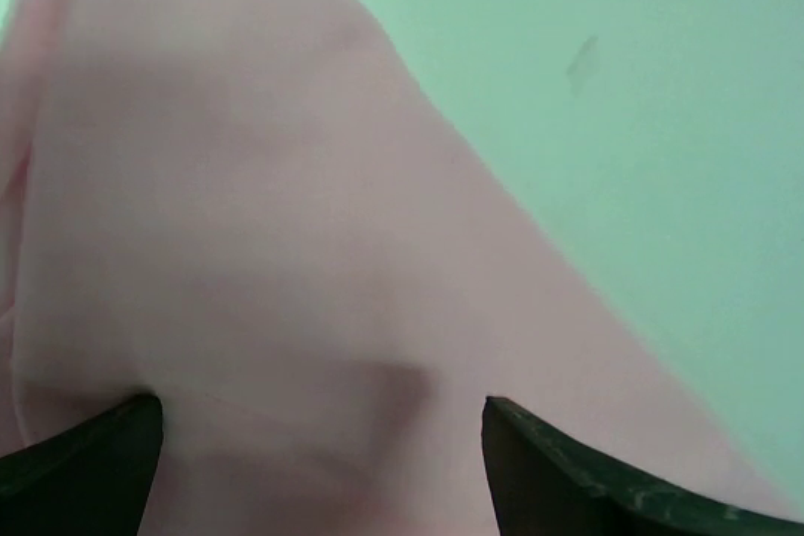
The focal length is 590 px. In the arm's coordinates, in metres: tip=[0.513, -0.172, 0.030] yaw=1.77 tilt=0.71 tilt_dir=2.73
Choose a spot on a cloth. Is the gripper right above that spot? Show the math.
Cloth: pixel (244, 277)
Where the gripper would land: (295, 388)
Error right in the image ~ -0.012 m
Error up in the image ~ 0.033 m
Image right, in the arm's axes = (cos(yaw), sin(yaw)) = (cos(1.77), sin(1.77)) = (-0.198, 0.980)
Image up, in the arm's axes = (-sin(yaw), cos(yaw)) = (-0.980, -0.198)
Move = error right * image right + error up * image up = -0.012 * (-0.198, 0.980) + 0.033 * (-0.980, -0.198) = (-0.030, -0.018) m
Goal = tip + move = (0.513, -0.172) + (-0.030, -0.018) = (0.483, -0.190) m
Length of the move = sqrt((-0.030)**2 + (-0.018)**2) = 0.035 m
Lined up (within 0.02 m)? 0.035 >= 0.02, so no
